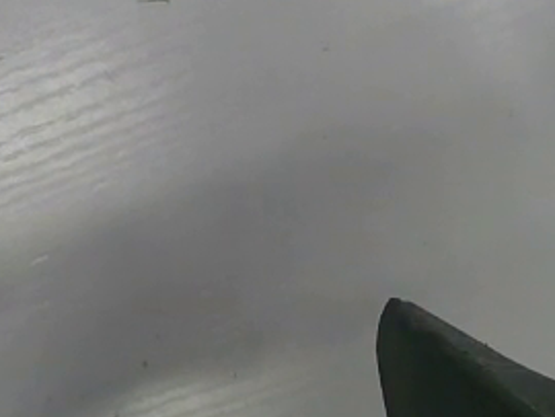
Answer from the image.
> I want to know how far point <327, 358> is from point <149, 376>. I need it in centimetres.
Around 5.3 centimetres.
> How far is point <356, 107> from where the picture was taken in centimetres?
Around 24.0 centimetres.
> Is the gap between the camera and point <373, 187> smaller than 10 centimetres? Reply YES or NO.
NO.
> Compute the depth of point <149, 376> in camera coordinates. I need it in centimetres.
Around 22.6 centimetres.
